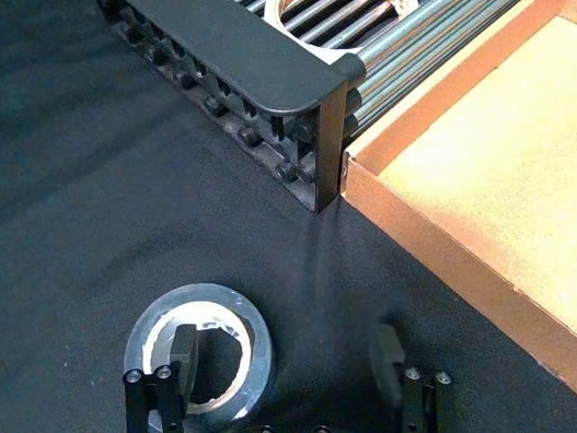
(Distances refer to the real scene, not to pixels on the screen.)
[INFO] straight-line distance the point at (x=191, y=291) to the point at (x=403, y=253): 9.9 centimetres
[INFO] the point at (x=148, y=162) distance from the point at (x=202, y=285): 9.1 centimetres
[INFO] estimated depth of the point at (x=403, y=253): 20.5 centimetres
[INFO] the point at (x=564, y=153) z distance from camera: 22.5 centimetres
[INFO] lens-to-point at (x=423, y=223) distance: 18.5 centimetres
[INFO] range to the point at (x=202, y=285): 18.7 centimetres
